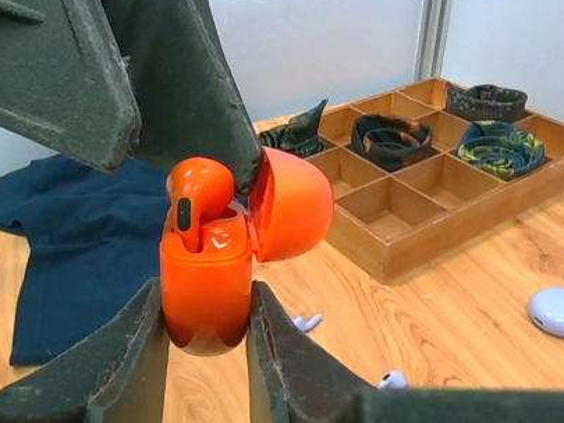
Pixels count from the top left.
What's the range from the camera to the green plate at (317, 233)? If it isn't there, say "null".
null
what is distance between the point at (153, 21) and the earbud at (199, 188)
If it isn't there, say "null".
7.2 cm
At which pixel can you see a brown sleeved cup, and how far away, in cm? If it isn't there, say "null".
null
